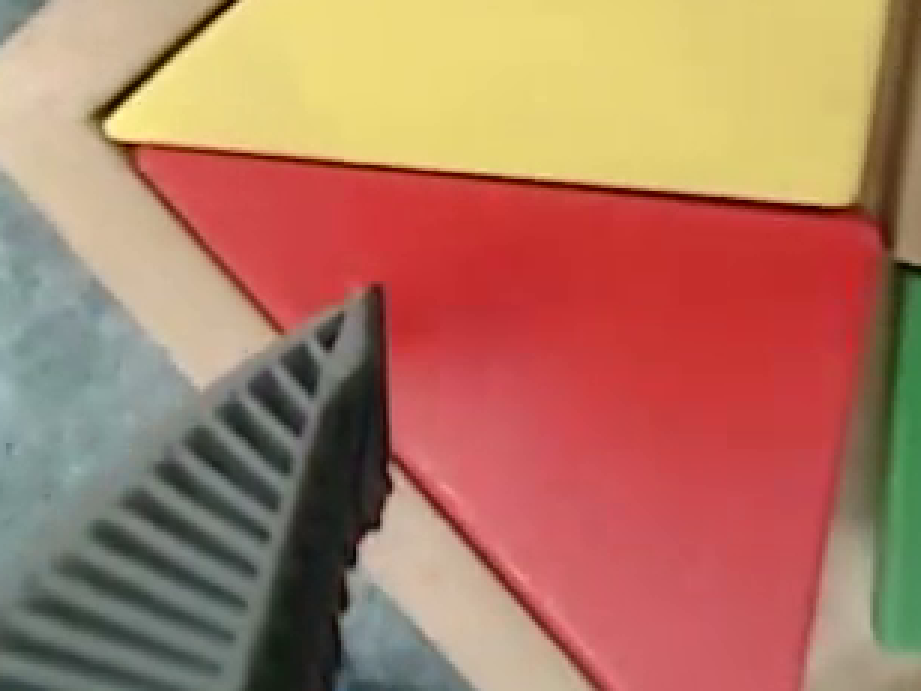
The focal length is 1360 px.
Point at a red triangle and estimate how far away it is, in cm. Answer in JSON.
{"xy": [596, 435], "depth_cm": 12.2}
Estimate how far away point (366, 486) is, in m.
0.111
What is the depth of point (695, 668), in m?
0.128
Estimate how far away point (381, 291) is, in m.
0.117
